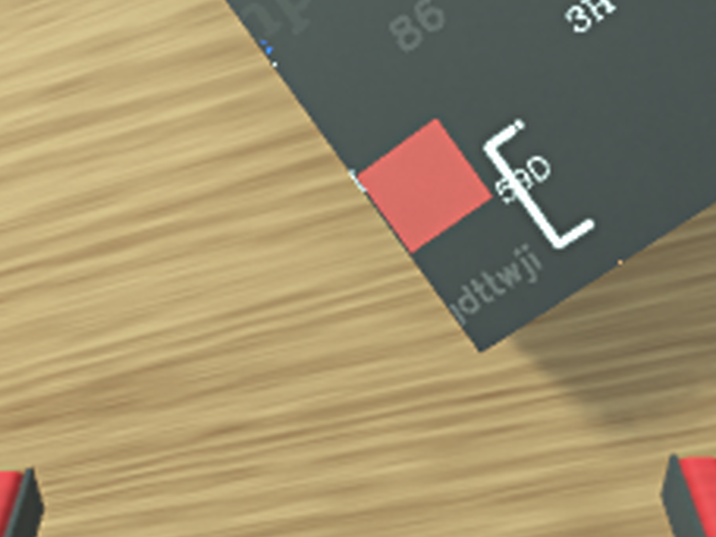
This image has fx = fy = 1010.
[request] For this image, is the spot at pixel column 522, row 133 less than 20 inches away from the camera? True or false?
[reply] True.
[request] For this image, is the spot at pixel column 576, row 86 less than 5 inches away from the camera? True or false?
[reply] False.
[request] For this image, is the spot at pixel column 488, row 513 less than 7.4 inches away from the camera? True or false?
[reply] False.
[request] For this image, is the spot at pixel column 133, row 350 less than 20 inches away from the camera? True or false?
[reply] True.
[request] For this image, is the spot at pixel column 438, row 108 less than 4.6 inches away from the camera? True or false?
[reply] False.
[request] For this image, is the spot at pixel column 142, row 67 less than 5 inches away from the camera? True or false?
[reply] False.
